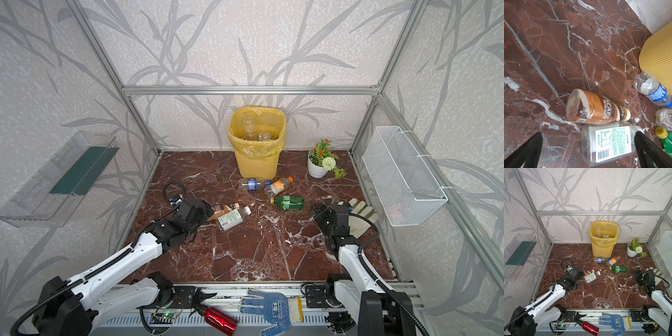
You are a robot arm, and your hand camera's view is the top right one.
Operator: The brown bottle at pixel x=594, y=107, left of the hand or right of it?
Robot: Right
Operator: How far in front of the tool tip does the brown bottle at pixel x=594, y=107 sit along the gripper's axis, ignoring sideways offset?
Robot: 71 millimetres
